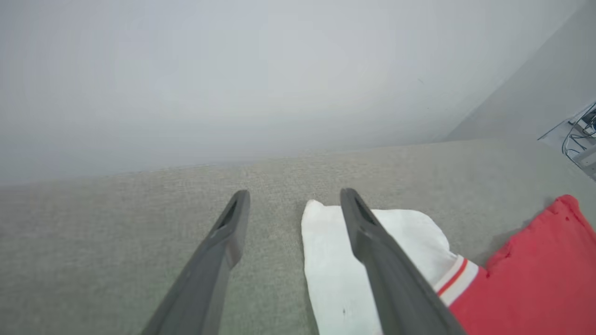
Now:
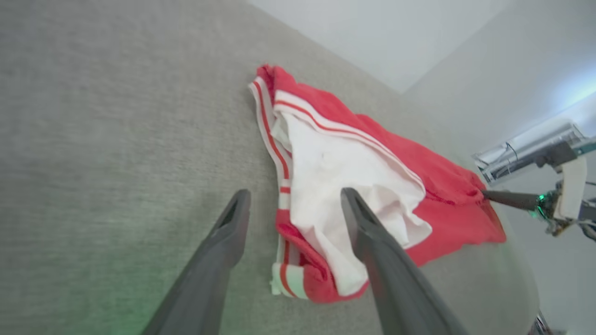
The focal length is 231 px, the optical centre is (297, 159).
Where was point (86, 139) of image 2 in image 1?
out of view
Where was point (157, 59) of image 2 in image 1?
out of view
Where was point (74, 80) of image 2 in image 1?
out of view
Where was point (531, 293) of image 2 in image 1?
out of view
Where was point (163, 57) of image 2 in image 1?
out of view
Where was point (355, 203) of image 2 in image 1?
on the gripper
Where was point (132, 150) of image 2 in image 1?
out of view
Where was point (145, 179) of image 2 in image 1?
out of view
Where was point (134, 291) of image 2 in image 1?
out of view
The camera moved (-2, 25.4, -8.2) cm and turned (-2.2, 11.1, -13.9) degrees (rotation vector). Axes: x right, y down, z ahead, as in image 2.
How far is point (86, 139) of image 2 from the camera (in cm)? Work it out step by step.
Match in image 1: out of view, so can't triangulate
Depth by eye ≈ 11.1 cm
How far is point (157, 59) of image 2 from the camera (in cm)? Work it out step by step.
Match in image 1: out of view, so can't triangulate
Depth by eye ≈ 15.7 cm
